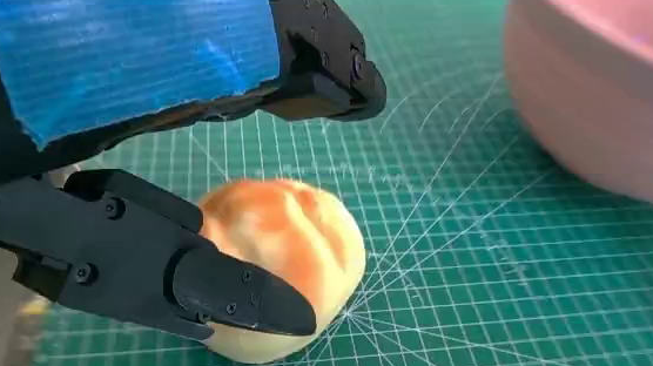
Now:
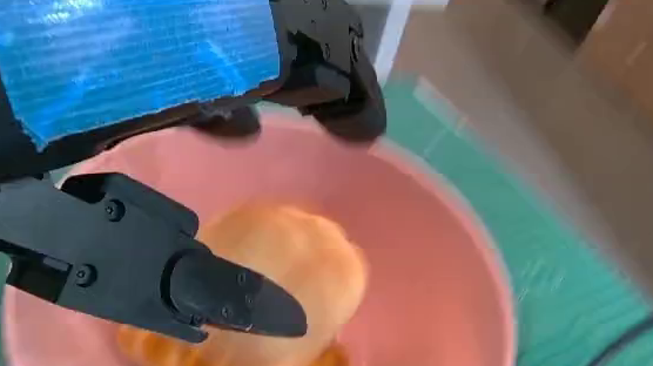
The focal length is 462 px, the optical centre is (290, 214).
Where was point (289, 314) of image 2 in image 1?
on the gripper
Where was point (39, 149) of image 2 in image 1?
on the gripper
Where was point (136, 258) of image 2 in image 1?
on the gripper
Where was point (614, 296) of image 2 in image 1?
out of view
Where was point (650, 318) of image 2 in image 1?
out of view
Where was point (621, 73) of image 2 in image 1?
out of view
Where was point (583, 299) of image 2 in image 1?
out of view
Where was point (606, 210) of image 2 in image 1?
out of view
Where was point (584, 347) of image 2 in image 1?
out of view
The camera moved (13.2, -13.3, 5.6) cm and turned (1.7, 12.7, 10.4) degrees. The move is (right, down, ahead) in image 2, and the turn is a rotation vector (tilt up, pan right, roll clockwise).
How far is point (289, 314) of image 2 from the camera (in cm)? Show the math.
In image 1: it moves with the camera, so can't triangulate
Estimated depth: about 11.8 cm
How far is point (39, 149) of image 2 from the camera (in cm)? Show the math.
In image 1: it moves with the camera, so can't triangulate
Estimated depth: about 5.5 cm
